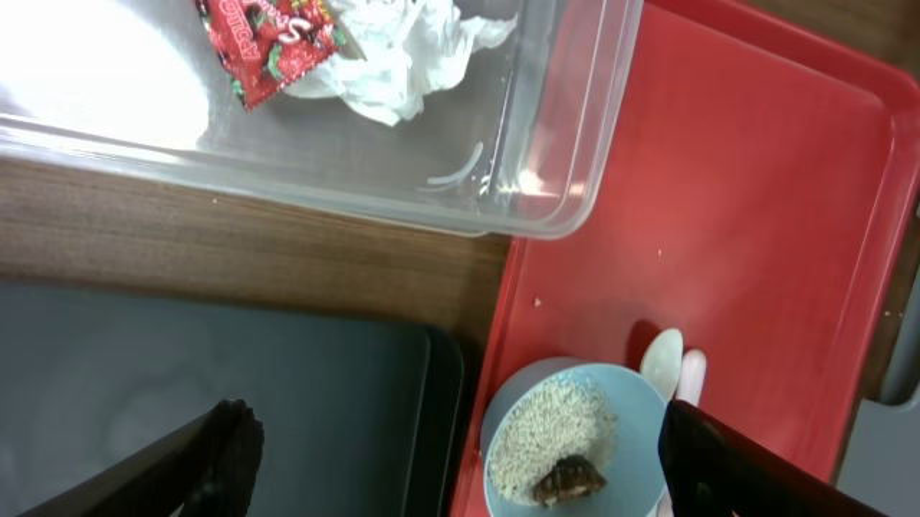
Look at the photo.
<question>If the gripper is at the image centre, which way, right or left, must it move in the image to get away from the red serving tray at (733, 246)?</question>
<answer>left</answer>
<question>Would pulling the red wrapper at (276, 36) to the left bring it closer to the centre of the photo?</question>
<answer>no</answer>
